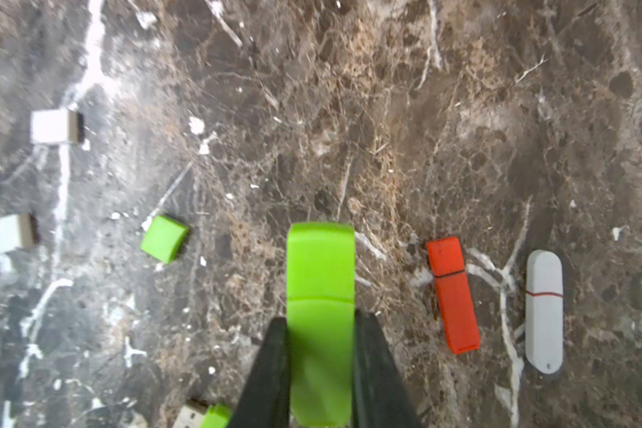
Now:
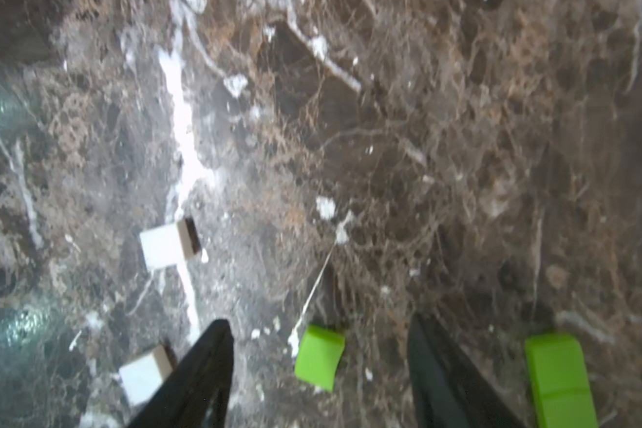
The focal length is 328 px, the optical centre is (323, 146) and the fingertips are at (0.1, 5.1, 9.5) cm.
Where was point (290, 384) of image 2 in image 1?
[135, 261]
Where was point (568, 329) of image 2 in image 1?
[356, 245]
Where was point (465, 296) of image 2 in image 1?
[288, 210]
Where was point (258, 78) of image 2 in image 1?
[165, 18]
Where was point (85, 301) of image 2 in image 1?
out of view
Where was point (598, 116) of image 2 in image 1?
[398, 100]
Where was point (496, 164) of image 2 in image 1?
[326, 118]
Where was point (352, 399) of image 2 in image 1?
[185, 280]
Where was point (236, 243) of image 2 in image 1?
[116, 140]
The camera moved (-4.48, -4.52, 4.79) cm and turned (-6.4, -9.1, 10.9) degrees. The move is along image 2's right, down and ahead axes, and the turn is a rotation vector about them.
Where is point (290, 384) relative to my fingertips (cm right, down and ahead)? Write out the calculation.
Same point in image 1: (135, 261)
Lens distortion: small
Without the rotation = (135, 261) rotated by (6.4, 9.1, -10.9) degrees = (222, 240)
Shift in y = 240 - 384 = -144 px
Pixels from centre = 240 - 146 = 94 px
Depth = (focal length * move down - pixels from centre * move ahead) / shift = (328 * (-4.52) - 94 * 4.79) / (-144) = (-1482.56 - 450.26) / (-144) = -1932.82 / (-144) = 13.4 cm
Right of the camera ~ -1.3 cm
Down from the camera ~ 9.1 cm
Offset = (right, down, depth) - fingertips = (-1.3, 9.1, 13.4) - (0.1, 5.1, 9.5) = (-1.4, 4.0, 3.9) cm
Would closing now pinch that exact spot? no
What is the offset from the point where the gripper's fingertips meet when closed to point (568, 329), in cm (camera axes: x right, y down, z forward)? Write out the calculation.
Same point in image 1: (356, 245)
Lens distortion: small
Without the rotation = (356, 245) rotated by (6.4, 9.1, -10.9) degrees = (423, 196)
Shift in x = 423 - 568 = -145 px
Pixels from centre = 423 - 323 = 100 px
Depth = (focal length * move right - pixels from centre * move ahead) / shift = (328 * (-4.48) - 100 * 4.79) / (-145) = (-1469.44 - 479) / (-145) = -1948.44 / (-145) = 13.4 cm
Right of the camera ~ 10.1 cm
Down from the camera ~ 7.0 cm
Offset = (right, down, depth) - fingertips = (10.1, 7.0, 13.4) - (0.1, 5.1, 9.5) = (10.0, 1.9, 3.9) cm
Would closing now pinch that exact spot? no
